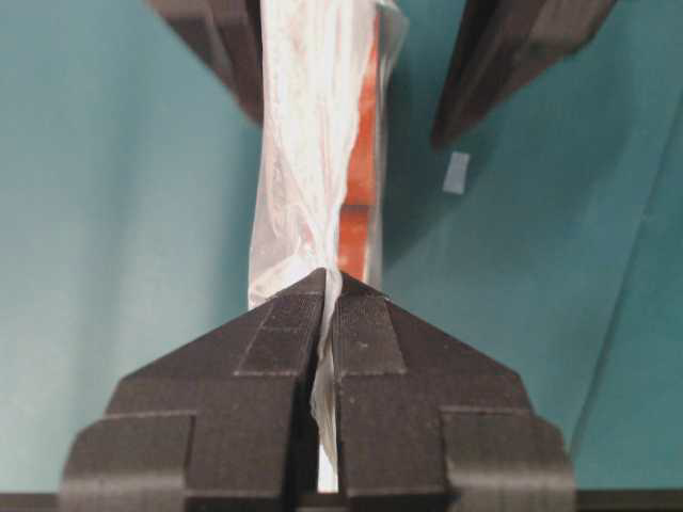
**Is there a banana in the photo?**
No, there isn't

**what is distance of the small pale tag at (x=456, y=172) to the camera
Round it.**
I'd estimate 31 centimeters.

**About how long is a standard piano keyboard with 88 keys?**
A standard 88-key piano keyboard is about 1.2 metres long.

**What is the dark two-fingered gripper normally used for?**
Grasping and holding objects

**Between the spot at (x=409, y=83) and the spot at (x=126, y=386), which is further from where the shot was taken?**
I think the spot at (x=409, y=83).

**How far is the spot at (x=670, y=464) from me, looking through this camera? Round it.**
It's about 35 centimeters away.

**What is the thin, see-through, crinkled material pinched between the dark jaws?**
Clear plastic wrapping

